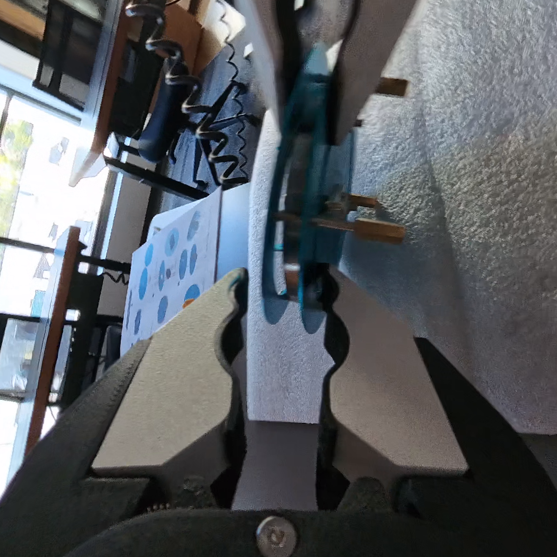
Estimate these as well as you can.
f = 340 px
farther one between the disc at (298, 202) and the point at (214, 224):
The point at (214, 224)
depth at the point at (95, 429):
6.9 centimetres
depth to the point at (31, 409):
115.3 centimetres
